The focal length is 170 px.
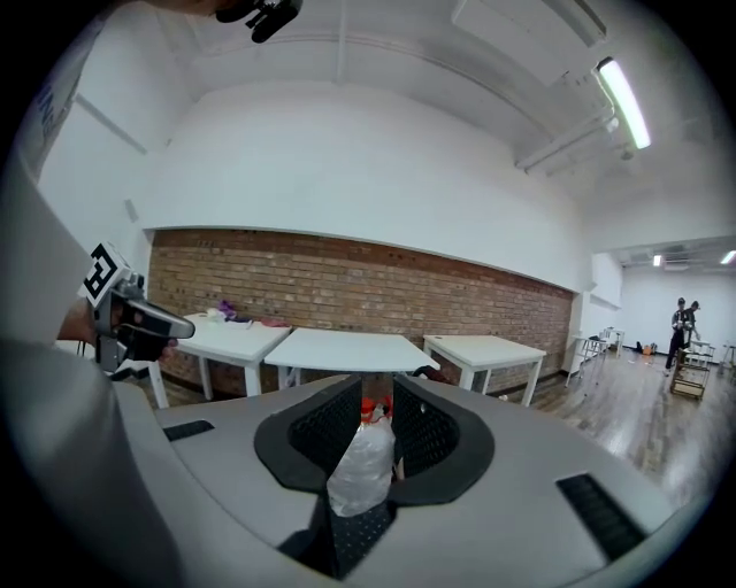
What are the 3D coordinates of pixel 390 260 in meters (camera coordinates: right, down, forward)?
(0.100, -0.257, 1.305)

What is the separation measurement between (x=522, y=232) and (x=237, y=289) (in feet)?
8.57

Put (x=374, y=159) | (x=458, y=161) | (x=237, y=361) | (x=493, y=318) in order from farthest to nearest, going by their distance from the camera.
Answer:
(x=493, y=318) > (x=458, y=161) > (x=374, y=159) > (x=237, y=361)

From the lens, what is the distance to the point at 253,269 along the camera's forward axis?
111.5 centimetres

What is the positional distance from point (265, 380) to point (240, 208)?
4.249 feet

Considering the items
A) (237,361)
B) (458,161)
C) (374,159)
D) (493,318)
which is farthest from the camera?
(493,318)

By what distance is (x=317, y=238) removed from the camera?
3.939ft

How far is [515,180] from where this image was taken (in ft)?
4.61

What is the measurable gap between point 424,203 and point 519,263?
3.643 ft

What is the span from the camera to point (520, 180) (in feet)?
4.67

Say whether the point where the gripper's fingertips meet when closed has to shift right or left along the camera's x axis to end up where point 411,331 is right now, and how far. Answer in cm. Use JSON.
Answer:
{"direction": "right", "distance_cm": 27.5}

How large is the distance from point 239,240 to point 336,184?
2.745 feet

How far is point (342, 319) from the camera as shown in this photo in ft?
4.09

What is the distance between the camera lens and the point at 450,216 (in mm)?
1243

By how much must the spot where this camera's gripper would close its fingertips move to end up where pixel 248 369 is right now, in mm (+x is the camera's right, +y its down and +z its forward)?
(-547, 273, 509)

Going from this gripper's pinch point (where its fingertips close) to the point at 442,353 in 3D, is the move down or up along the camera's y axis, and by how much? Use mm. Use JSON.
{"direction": "down", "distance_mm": 347}

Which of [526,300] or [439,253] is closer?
[439,253]

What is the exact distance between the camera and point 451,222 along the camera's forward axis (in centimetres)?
124.7

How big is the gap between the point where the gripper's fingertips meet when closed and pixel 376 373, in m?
1.34

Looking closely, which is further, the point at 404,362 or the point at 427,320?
the point at 427,320

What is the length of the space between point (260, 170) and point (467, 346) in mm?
1954

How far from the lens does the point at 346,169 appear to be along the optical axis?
1.08 m

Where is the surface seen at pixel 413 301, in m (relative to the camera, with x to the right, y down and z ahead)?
(0.284, 0.061, 1.349)

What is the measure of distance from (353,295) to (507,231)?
5.033 ft

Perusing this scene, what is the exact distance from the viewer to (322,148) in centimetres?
103.5

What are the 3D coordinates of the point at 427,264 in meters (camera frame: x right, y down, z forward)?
(0.403, -0.235, 1.364)
